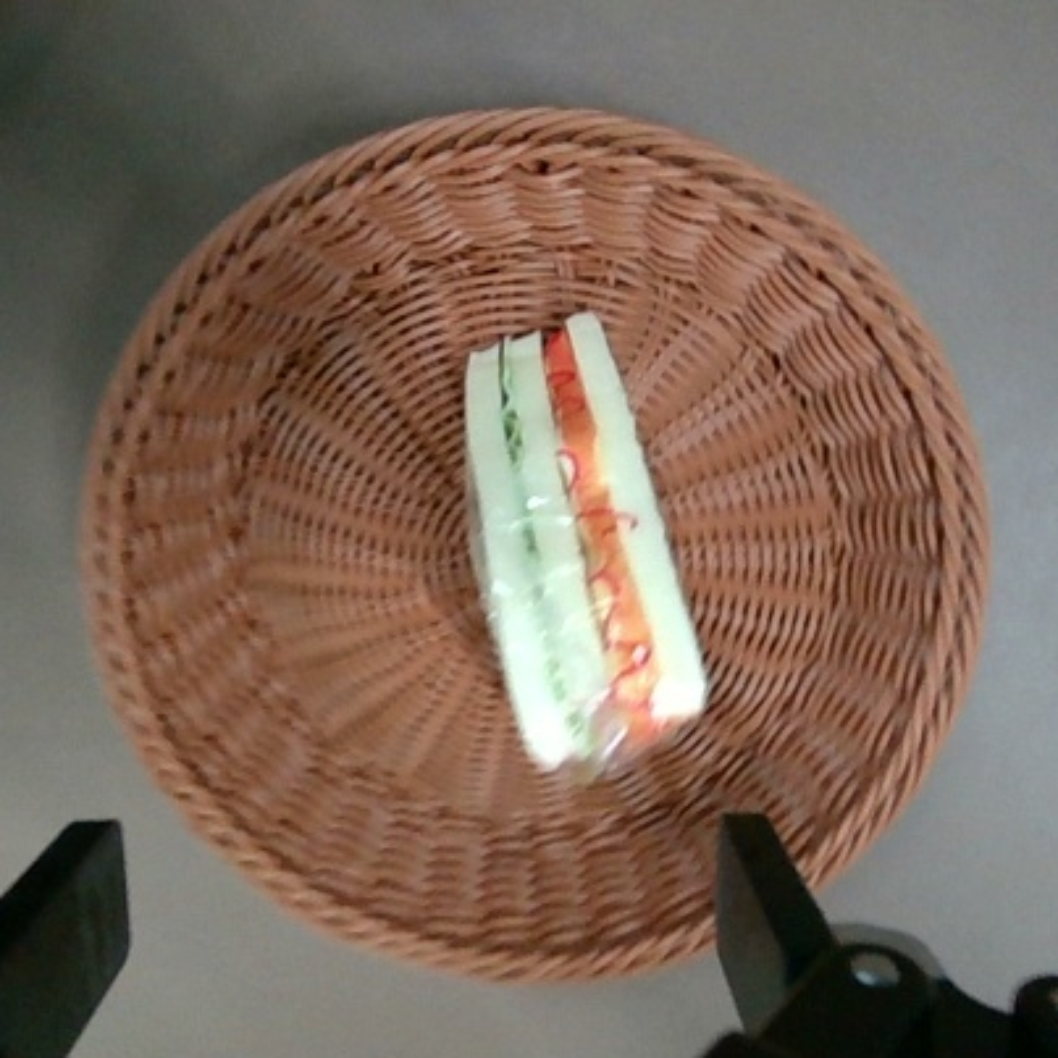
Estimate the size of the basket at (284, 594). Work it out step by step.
Real span ≈ 28.7 cm
Edges: (85, 544), (985, 544)
Span in pixels = 985 − 85 = 900 px
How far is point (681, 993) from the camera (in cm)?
41.5
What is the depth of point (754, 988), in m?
0.124
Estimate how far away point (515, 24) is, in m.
0.341
